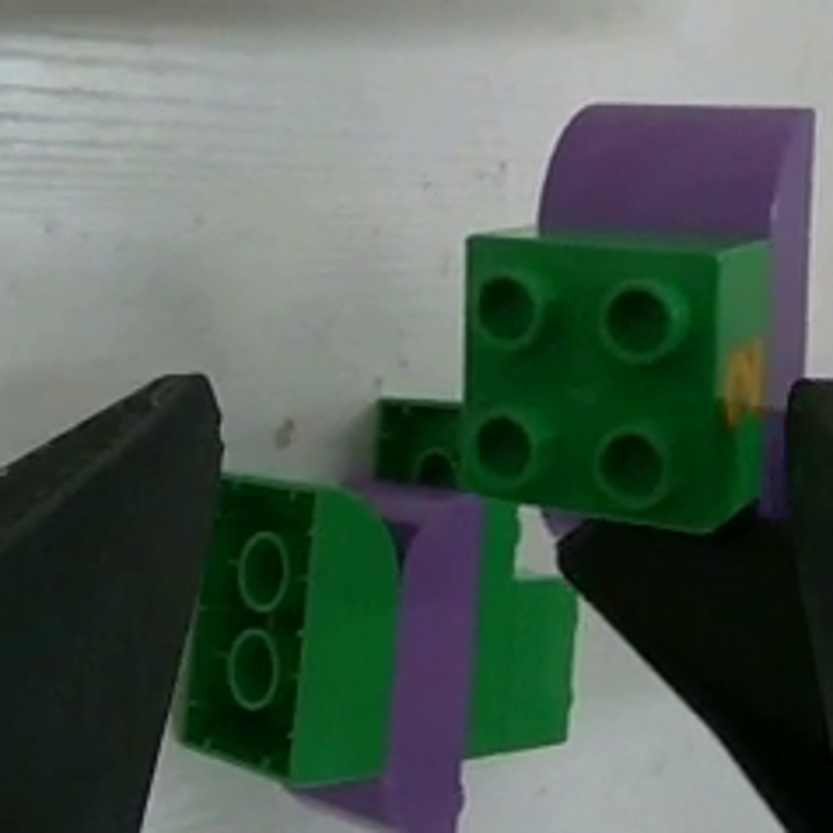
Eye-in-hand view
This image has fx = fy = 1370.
Question: What width must the gripper clear to close on the green lego at (614, 351)?
[1] 2.6 in
[2] 1.4 in
Answer: [2]

Question: What's the depth to the green lego at (614, 351)?
[1] 5.8 in
[2] 3.5 in
[3] 9.7 in
Answer: [1]

Question: Estimate how far from the lens the green brick at (295, 631) is.
[1] 15.3 in
[2] 8.9 in
Answer: [2]

Question: Determine the distance from the green brick at (295, 631) to the purple lego at (659, 169).
[1] 26.6 in
[2] 4.2 in
[3] 7.8 in
[4] 14.4 in
Answer: [2]

